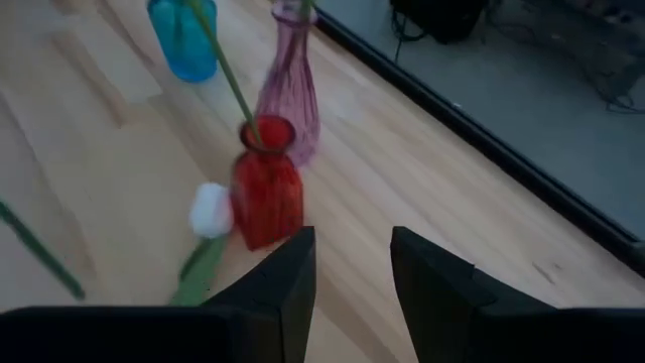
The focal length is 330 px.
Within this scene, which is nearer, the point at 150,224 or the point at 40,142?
the point at 150,224

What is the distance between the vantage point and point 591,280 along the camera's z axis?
31.3 cm

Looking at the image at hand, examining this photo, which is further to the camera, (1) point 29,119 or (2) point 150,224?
(1) point 29,119

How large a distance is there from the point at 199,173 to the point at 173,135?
0.188 feet

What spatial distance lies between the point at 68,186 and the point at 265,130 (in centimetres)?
20.1

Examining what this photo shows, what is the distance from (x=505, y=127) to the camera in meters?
1.74

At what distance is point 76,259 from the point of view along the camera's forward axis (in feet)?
0.82

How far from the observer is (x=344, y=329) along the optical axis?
0.826 feet

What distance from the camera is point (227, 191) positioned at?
27.9cm

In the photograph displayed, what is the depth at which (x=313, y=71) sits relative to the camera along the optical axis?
1.421ft

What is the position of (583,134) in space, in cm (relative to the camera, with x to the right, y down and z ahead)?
(143.1, -27.0, 180.1)

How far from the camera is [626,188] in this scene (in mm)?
1598

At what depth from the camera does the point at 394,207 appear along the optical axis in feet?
1.07

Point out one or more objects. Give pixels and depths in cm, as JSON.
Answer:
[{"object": "red vase", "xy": [263, 191], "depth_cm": 23.6}]

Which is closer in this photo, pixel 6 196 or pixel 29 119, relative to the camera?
pixel 6 196

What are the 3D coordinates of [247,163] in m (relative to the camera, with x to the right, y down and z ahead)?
(-0.055, -0.013, 0.230)

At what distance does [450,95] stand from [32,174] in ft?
6.19

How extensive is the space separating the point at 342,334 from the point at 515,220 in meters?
0.22
